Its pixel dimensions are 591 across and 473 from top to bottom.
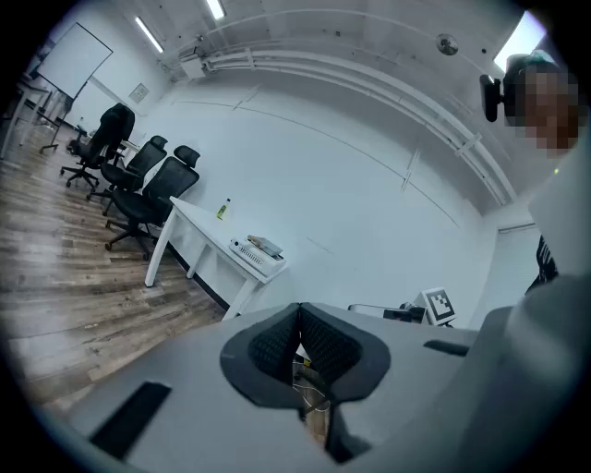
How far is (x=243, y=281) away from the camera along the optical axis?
1309mm

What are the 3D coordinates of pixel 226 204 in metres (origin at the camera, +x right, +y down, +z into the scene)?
(-0.714, -0.323, 1.345)

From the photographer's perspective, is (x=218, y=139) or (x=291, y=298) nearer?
(x=291, y=298)

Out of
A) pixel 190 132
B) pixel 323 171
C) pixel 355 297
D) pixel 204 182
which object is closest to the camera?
pixel 355 297

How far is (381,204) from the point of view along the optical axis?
1246mm

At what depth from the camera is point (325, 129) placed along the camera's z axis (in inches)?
55.98

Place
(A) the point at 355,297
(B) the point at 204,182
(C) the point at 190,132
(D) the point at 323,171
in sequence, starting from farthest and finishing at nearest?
(C) the point at 190,132 > (B) the point at 204,182 > (D) the point at 323,171 > (A) the point at 355,297

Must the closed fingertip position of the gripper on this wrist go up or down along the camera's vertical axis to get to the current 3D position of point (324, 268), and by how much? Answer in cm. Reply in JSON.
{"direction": "down", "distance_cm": 24.6}

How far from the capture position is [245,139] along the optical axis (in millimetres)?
1532

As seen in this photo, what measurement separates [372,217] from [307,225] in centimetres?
63.5

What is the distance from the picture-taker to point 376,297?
3.777ft

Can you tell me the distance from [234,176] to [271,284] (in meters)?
1.254

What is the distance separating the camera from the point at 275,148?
1.457 metres

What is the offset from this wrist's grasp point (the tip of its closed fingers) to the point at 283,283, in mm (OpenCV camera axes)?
(-126, 393, 1157)

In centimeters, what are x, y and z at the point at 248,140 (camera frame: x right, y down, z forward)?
(-59.1, -120.2, 152.2)

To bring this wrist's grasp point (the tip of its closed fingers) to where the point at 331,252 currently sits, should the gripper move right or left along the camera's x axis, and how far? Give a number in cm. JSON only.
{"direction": "right", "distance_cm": 32.5}

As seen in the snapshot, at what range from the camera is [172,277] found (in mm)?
1148

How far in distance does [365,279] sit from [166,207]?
210.4cm

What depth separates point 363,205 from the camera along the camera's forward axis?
1.266 meters

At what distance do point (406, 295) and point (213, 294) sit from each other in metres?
2.007

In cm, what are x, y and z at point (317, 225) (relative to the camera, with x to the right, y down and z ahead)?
(20.2, -9.2, 129.4)

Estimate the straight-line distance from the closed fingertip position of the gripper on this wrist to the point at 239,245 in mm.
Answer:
661

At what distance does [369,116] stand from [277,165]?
145.4 cm

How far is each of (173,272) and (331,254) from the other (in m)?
1.672

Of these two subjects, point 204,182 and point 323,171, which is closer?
point 323,171

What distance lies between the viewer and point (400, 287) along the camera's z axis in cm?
113.0

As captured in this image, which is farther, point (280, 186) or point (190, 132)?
point (190, 132)
